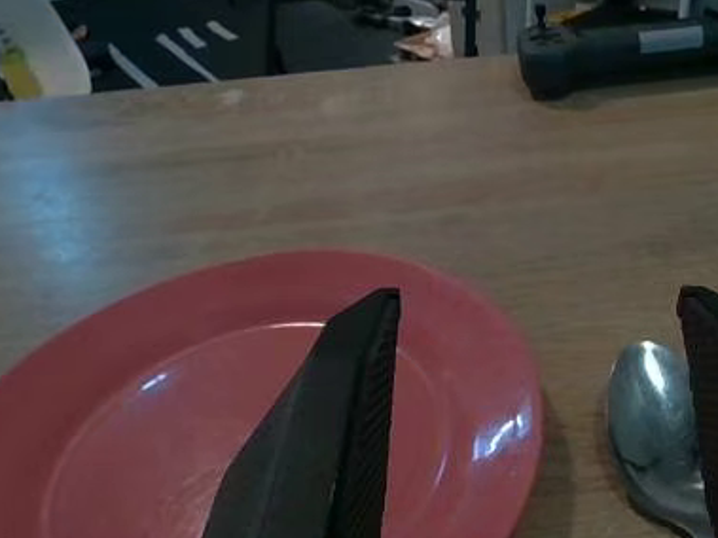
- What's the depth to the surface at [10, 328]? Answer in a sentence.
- Relative to the camera, the surface at [10, 328] sits at a depth of 377 mm.
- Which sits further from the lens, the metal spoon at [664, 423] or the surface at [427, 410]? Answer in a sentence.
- Between the surface at [427, 410] and the metal spoon at [664, 423], the greater distance from the camera belongs to the surface at [427, 410].
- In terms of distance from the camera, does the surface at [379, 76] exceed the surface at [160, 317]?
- yes
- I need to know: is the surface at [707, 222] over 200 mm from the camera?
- yes
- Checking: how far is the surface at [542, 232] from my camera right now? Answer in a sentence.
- Judging by eye, the surface at [542, 232] is 377 mm from the camera.
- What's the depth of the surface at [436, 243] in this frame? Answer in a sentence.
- In camera coordinates, the surface at [436, 243] has a depth of 384 mm.
